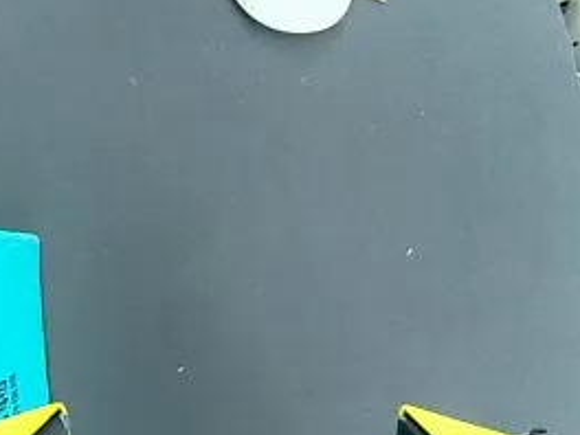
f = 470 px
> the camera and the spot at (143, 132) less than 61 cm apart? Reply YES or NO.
YES
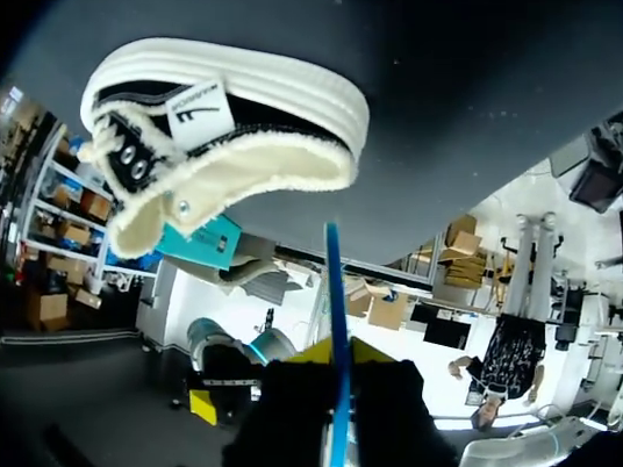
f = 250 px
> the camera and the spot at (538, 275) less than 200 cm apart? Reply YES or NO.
YES
